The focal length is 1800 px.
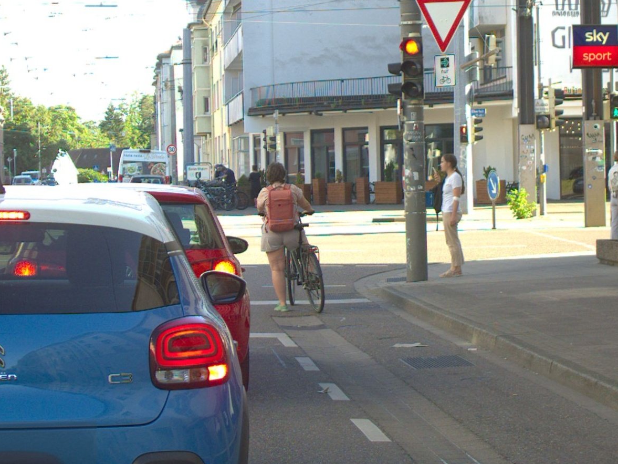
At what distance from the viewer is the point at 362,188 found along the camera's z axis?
2662 inches

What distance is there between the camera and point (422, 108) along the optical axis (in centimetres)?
6944

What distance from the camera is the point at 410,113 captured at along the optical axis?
2754 inches

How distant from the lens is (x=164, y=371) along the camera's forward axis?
5.69m

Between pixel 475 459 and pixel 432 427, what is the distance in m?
1.28

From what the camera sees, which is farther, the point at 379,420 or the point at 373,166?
the point at 373,166

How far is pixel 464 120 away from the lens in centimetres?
6840

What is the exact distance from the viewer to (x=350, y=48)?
2913 inches

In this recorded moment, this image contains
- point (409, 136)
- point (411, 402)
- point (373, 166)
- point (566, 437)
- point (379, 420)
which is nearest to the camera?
point (566, 437)

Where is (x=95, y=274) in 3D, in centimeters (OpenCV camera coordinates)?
(-67, 13, 564)

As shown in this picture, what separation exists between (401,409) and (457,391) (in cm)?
83

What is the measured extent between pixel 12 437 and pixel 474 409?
668 cm

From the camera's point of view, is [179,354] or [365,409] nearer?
[179,354]

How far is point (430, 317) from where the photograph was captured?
19142 millimetres

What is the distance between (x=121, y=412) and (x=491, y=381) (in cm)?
784

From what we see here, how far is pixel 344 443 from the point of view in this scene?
34.4 feet

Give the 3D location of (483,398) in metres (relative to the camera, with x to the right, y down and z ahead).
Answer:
(1.19, 1.12, 12.34)

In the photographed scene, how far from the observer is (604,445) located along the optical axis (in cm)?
1012

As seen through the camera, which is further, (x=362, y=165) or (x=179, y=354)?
(x=362, y=165)

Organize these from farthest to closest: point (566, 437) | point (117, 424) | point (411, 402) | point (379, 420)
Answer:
point (411, 402) > point (379, 420) > point (566, 437) > point (117, 424)

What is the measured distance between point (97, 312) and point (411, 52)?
69234 mm

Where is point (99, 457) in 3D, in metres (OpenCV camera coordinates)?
(-0.65, 0.69, 5.55)

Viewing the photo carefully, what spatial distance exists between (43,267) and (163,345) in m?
0.46
